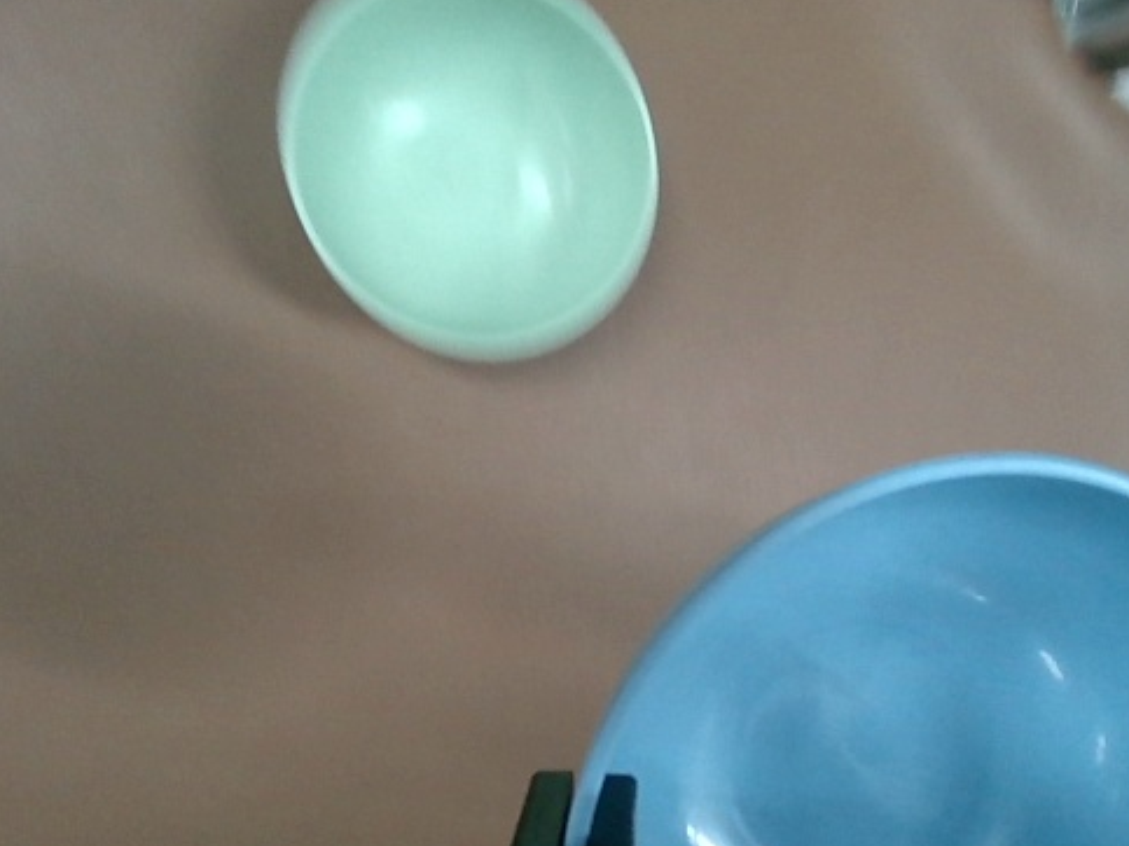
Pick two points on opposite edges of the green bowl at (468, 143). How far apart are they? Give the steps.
Actual size ≈ 13.6 cm
Opposite edges: (281, 153), (655, 153)
Apparent size = 655 − 281 = 374 px
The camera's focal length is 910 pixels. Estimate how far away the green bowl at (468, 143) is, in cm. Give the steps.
Distance = focal length × actual size / apparent size = 910 × 13.6 / 374 = 33.1 cm
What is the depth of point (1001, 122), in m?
0.467
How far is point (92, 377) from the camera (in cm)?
33.6
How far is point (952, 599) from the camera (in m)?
0.177
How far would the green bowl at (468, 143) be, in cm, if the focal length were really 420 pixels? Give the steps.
Distance = focal length × actual size / apparent size = 420 × 13.6 / 374 = 15.3 cm
